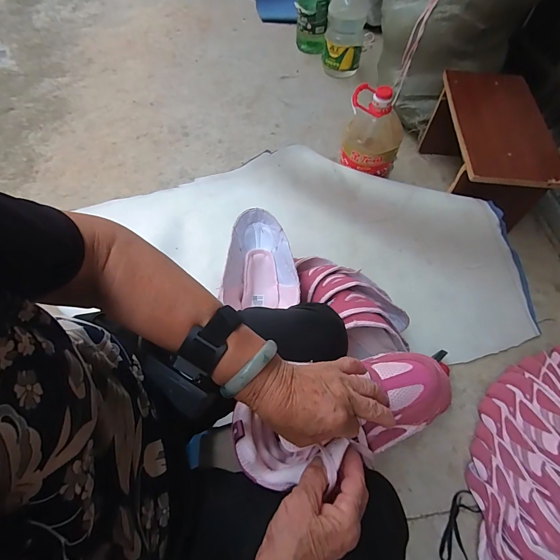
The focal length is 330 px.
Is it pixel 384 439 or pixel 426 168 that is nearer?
pixel 384 439

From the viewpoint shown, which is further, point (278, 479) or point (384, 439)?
point (384, 439)

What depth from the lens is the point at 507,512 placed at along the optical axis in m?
0.603

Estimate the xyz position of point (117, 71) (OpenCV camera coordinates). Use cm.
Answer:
(-71.5, -92.1, 144.0)

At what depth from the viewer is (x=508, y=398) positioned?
0.726 meters

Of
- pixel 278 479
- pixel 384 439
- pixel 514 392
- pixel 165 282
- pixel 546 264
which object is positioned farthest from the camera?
pixel 546 264

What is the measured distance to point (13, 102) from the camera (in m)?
1.311

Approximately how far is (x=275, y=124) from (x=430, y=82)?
0.557m

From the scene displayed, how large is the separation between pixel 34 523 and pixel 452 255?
959 millimetres

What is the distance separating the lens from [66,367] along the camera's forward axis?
0.793ft

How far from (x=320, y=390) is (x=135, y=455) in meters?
0.173

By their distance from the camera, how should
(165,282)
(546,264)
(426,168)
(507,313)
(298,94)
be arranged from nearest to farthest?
(165,282), (507,313), (546,264), (426,168), (298,94)

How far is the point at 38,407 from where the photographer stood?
210mm

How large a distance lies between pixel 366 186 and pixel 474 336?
1.610 feet

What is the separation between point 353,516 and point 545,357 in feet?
2.456

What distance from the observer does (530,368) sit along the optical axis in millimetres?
758

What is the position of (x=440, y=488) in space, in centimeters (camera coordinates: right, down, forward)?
(34.6, 44.6, 71.6)

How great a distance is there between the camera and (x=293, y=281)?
0.658 m

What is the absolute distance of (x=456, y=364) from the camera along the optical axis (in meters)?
0.842

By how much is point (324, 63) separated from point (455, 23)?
1.931 ft

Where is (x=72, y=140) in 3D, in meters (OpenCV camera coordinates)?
(-0.785, -0.530, 1.247)

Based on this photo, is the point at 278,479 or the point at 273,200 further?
the point at 273,200

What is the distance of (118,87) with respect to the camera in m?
1.368
